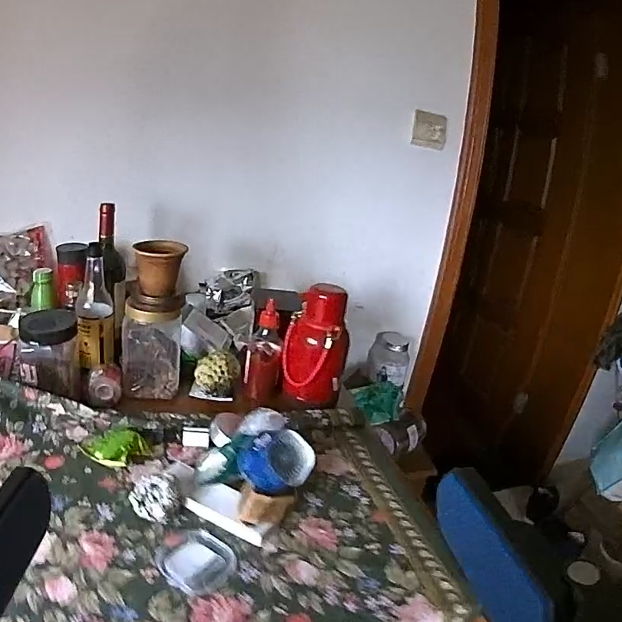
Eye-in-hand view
The distance from the camera to the dark flowered cloth at (356, 587) is 18 inches.
The distance from the dark flowered cloth at (356, 587) to the red flask at (318, 341) is 15 inches.
A gripper closing on the red flask at (318, 341) needs an opening of about 4 inches.
End to end, the red flask at (318, 341) spans about 8 inches.
